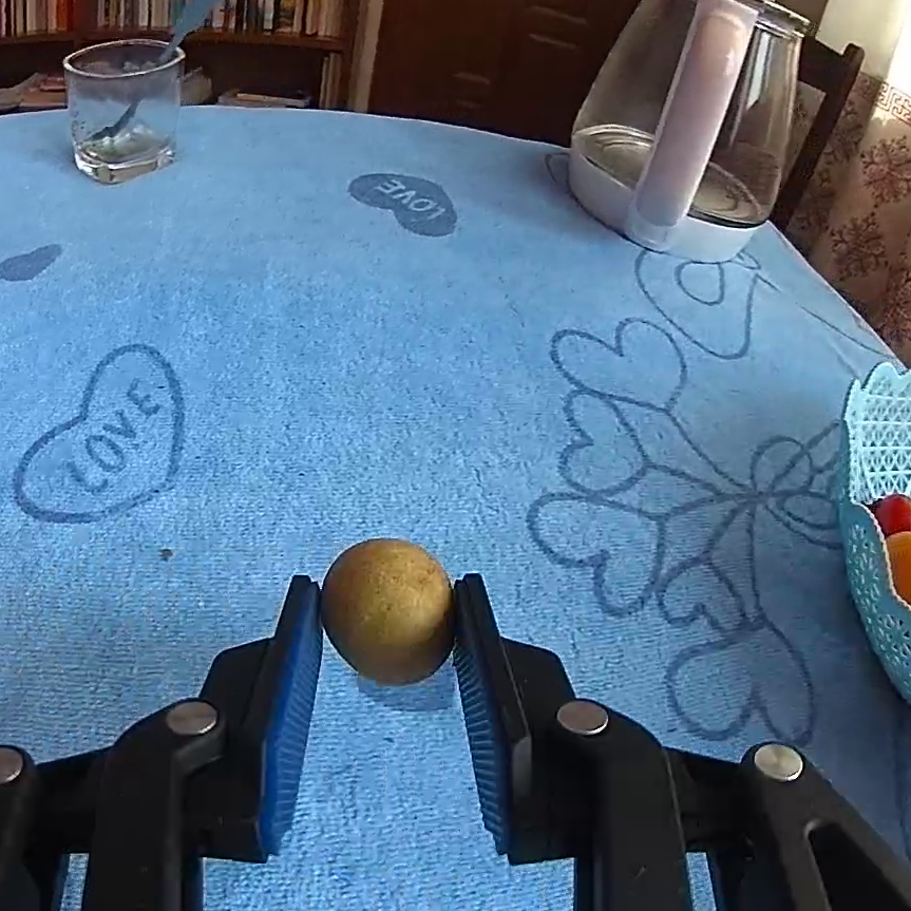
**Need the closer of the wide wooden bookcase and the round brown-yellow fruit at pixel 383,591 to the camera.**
the round brown-yellow fruit

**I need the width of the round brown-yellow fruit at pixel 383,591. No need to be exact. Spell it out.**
two centimetres

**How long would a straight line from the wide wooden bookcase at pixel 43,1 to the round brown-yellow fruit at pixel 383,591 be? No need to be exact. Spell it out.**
two hundred eighteen centimetres

